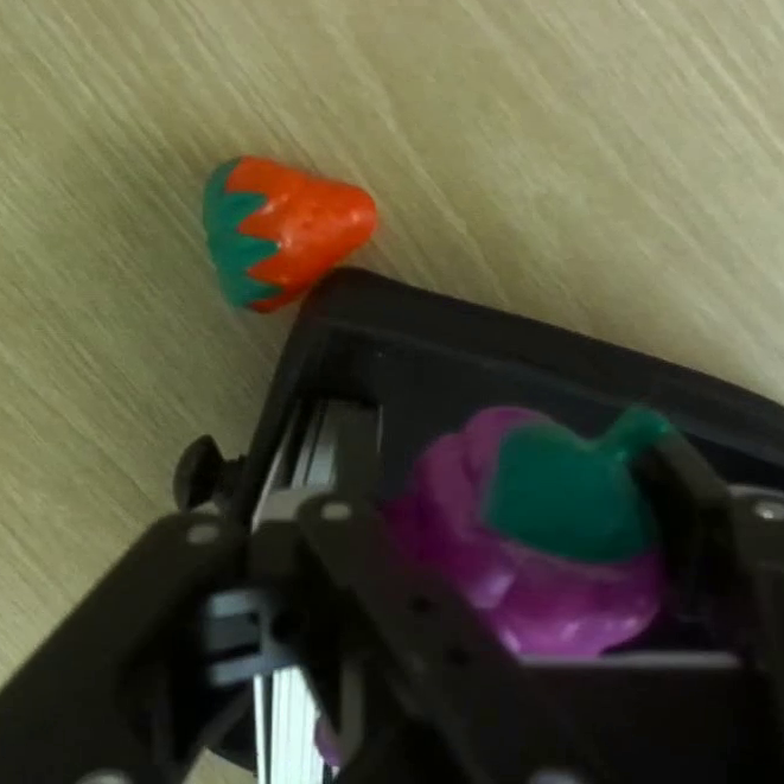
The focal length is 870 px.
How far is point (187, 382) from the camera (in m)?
0.294
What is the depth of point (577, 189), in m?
0.264
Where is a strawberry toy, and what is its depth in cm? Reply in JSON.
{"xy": [305, 227], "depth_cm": 23.7}
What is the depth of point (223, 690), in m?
0.117
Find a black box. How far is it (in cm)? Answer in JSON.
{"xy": [597, 352], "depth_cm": 26.1}
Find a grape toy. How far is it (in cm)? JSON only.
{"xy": [503, 594], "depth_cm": 13.2}
